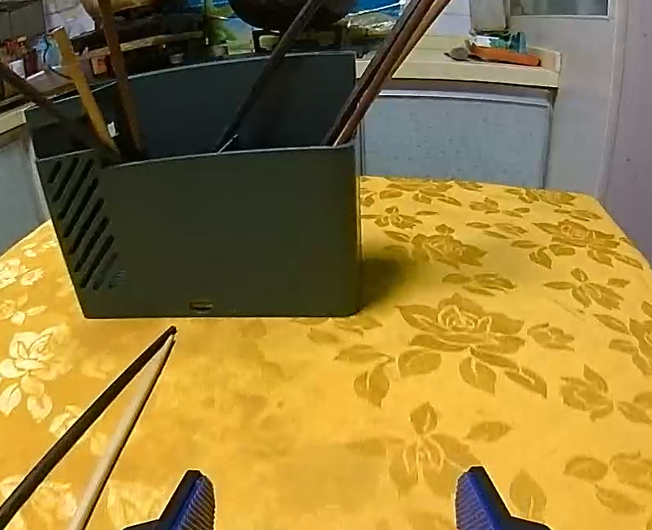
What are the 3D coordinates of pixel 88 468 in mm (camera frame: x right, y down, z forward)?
(-121, 98, 216)

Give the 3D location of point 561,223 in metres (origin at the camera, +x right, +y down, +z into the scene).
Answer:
(0.230, -0.048, 0.455)

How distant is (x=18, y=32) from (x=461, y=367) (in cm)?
163.6

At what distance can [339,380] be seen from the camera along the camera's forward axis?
0.269 metres

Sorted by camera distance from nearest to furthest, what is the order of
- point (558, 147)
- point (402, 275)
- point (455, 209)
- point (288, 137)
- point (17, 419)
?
point (17, 419) → point (288, 137) → point (402, 275) → point (455, 209) → point (558, 147)

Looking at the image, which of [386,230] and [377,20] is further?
[377,20]

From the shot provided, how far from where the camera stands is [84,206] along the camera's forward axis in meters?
0.304

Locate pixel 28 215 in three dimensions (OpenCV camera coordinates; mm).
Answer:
(-734, -155, 1089)

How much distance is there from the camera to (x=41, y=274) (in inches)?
16.58

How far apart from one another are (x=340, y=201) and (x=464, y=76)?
0.745 m

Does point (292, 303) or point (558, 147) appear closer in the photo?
point (292, 303)

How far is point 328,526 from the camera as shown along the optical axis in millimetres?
186

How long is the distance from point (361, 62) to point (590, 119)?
1.433ft

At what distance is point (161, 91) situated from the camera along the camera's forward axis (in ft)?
0.990

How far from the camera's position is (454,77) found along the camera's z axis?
905mm

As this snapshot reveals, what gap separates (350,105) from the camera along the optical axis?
0.951 feet

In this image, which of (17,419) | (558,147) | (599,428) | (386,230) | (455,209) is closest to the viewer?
(599,428)

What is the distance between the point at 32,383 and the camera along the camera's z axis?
27.9 centimetres

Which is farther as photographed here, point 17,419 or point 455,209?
point 455,209

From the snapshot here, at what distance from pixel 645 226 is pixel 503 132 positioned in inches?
13.71

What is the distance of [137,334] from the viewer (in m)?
0.321

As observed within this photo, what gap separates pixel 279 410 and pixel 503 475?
4.64 inches

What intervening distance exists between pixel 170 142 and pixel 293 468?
0.223 m
